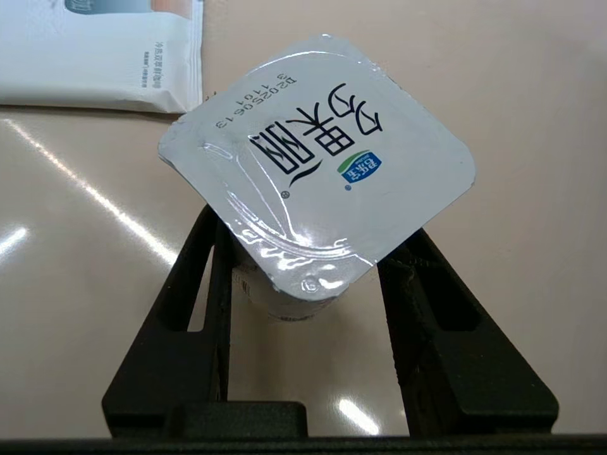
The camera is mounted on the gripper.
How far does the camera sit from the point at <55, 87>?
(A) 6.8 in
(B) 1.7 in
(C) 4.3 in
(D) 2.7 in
(A) 6.8 in
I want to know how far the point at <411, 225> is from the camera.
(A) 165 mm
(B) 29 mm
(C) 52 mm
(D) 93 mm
(D) 93 mm
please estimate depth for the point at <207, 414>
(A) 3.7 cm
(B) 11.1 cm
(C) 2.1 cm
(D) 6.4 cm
(D) 6.4 cm
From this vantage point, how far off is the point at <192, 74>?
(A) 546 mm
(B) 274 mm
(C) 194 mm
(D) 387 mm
(C) 194 mm
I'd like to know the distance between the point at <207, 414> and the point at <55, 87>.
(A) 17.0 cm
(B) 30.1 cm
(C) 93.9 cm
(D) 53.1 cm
(A) 17.0 cm
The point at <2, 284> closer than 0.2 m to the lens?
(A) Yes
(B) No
(A) Yes
